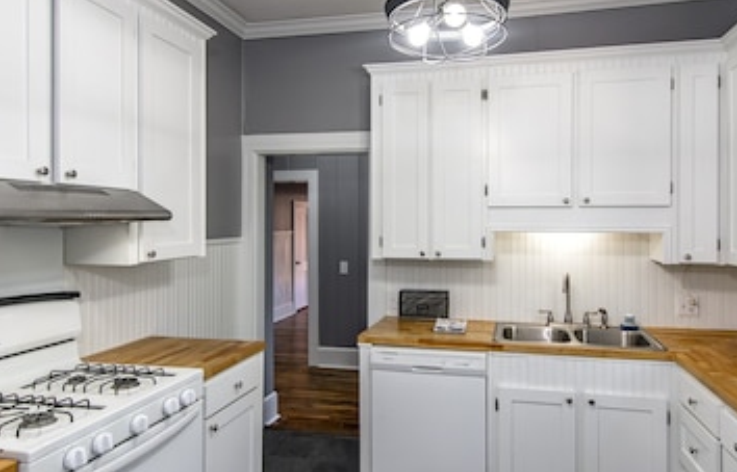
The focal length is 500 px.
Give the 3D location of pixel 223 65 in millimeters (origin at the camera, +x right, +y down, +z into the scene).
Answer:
(-984, -1183, 3476)

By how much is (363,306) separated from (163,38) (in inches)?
142

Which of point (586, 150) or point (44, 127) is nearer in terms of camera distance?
point (44, 127)

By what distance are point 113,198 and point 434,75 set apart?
191cm

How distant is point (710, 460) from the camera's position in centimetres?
197

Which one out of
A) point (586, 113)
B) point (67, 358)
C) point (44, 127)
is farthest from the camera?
point (586, 113)

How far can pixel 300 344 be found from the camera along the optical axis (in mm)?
6608

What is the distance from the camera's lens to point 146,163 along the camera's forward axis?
2.34 meters

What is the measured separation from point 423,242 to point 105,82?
1.85 m

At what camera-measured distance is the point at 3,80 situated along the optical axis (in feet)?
5.54

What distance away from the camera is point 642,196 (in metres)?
2.72

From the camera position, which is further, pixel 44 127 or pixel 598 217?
pixel 598 217

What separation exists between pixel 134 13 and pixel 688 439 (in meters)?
3.17

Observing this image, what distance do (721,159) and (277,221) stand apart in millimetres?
6190

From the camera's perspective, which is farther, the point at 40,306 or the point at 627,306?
the point at 627,306

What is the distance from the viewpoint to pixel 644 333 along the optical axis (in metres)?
2.82

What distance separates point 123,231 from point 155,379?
0.67 metres

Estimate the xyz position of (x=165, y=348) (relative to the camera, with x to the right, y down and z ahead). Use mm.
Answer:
(-1007, 560, 2556)

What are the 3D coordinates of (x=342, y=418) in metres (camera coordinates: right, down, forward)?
(-0.20, 1.48, 4.06)

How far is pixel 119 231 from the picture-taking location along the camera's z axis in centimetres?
223

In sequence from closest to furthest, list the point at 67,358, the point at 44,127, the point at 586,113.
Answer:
the point at 44,127, the point at 67,358, the point at 586,113

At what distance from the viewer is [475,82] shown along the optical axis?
2940mm

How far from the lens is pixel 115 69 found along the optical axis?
7.03 ft
